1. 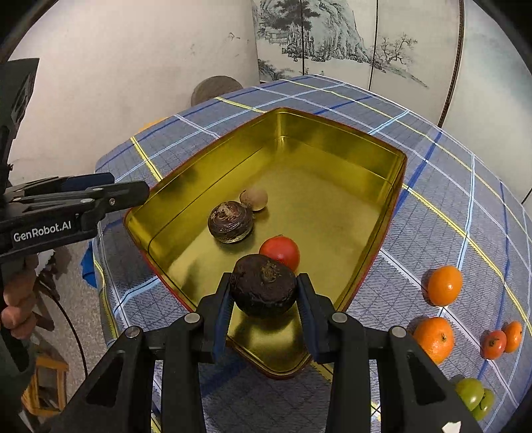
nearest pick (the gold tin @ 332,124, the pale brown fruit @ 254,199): the pale brown fruit
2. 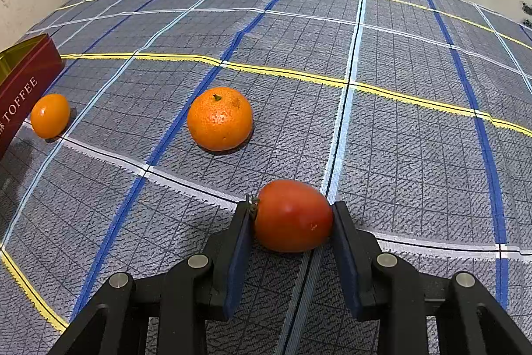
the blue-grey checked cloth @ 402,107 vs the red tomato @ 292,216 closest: the red tomato
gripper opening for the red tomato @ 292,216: 3.1 cm
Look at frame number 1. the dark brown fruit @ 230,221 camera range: 16.5 cm
